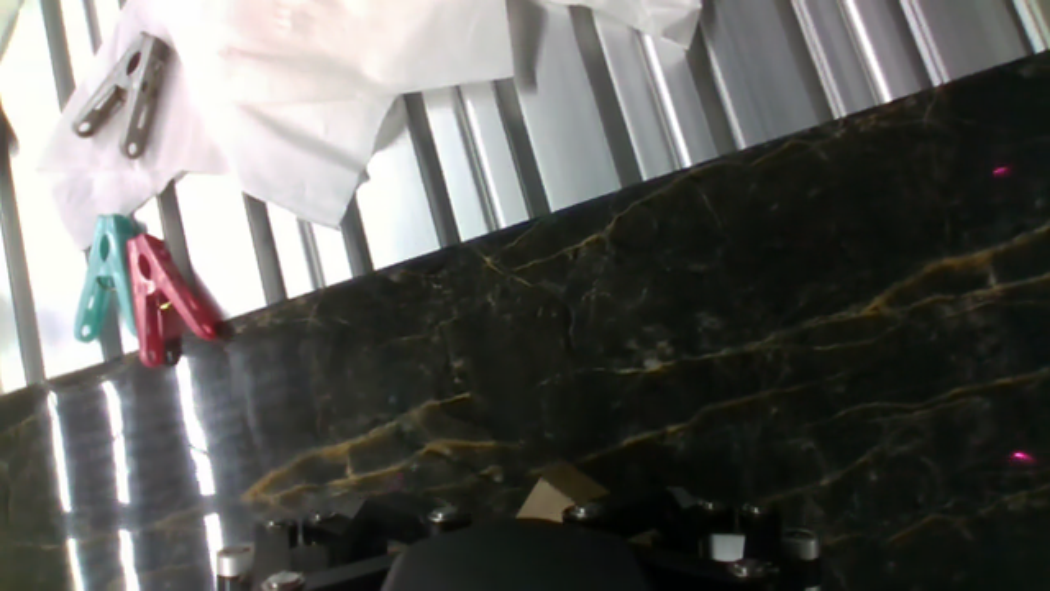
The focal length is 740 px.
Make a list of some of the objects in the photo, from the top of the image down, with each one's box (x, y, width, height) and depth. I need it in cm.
1. white cloth: [41, 0, 660, 248]; 32.1 cm
2. gray clothespin: [74, 33, 97, 126]; 32.9 cm
3. teal clothespin: [75, 215, 66, 128]; 32.1 cm
4. red clothespin: [126, 235, 94, 133]; 31.9 cm

